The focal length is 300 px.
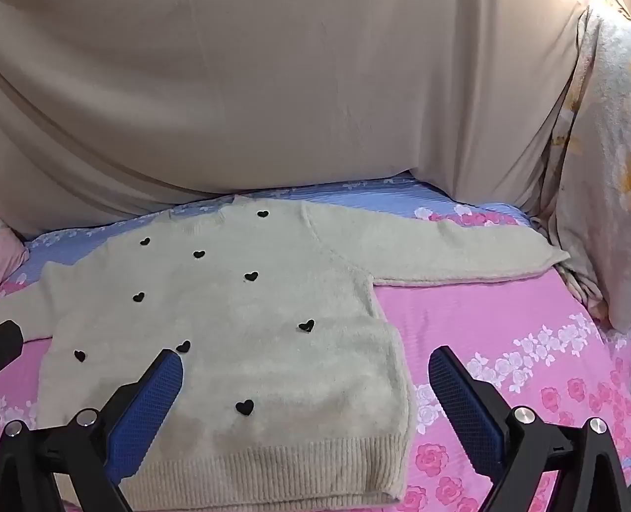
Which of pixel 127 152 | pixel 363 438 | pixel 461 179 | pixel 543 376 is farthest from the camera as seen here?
pixel 461 179

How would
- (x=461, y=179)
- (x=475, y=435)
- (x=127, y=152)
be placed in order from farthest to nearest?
1. (x=461, y=179)
2. (x=127, y=152)
3. (x=475, y=435)

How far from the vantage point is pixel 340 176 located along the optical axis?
1.853ft

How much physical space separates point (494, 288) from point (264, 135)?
1.463ft

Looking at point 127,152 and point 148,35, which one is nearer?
point 148,35

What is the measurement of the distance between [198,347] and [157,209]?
14.54 inches

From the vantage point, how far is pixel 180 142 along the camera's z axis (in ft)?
1.42

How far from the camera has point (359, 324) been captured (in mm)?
369

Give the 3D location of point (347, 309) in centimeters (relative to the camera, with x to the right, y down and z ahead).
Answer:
(4.2, 7.0, 39.6)

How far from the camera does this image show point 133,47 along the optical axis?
0.29 meters

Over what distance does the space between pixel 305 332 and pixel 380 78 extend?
385mm

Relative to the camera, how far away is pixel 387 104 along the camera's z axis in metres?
0.44

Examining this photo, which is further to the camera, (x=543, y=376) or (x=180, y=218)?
(x=180, y=218)

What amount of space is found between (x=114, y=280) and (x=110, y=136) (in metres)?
0.24

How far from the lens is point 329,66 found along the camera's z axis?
14.97 inches

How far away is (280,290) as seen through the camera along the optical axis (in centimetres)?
42.0

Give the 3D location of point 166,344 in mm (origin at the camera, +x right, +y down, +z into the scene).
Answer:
(-193, 114, 349)

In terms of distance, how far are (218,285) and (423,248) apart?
33.5 centimetres

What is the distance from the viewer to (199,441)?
0.853 feet

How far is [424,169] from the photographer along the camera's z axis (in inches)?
22.16

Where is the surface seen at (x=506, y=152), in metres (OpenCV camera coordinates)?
(0.380, -0.208, 0.495)

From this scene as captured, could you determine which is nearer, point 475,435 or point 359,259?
point 475,435

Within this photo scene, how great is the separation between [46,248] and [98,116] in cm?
40.1
